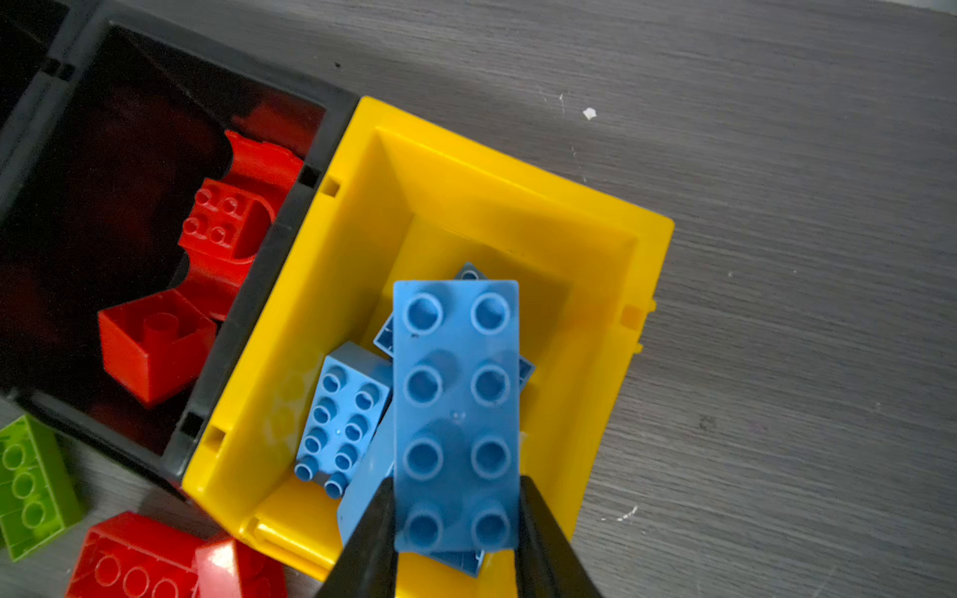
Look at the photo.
which is further from the gripper's fingertips, the red studded plastic brick at pixel <134, 561> or the yellow container at pixel <423, 202>? select one.
a. the yellow container
b. the red studded plastic brick

b

To reach the blue lego at pixel <456, 318>, which is stationary, would the red studded plastic brick at pixel <134, 561> move closer to the camera or farther from the camera?
a. closer
b. farther

a

Where is the blue lego at pixel <456, 318> relative to the red studded plastic brick at pixel <134, 561> in the image, left or right?
a. left
b. right

b

The blue lego at pixel <456, 318> doesn't move. Which direction in the frame, up or down, does the red studded plastic brick at pixel <134, 561> have to travel to reach it?
a. up
b. down

a

